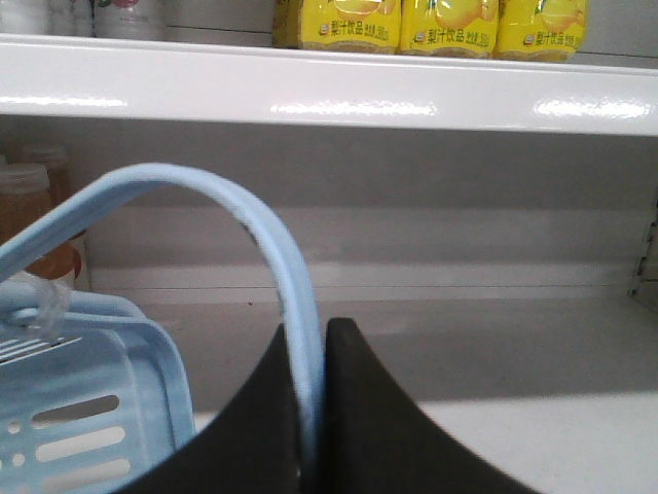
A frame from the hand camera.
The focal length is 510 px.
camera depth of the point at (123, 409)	294 mm.
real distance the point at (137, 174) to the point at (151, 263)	526 mm.
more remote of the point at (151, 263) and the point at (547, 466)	The point at (151, 263).
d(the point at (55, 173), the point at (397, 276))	421 mm.
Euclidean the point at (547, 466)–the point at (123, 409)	330 mm.
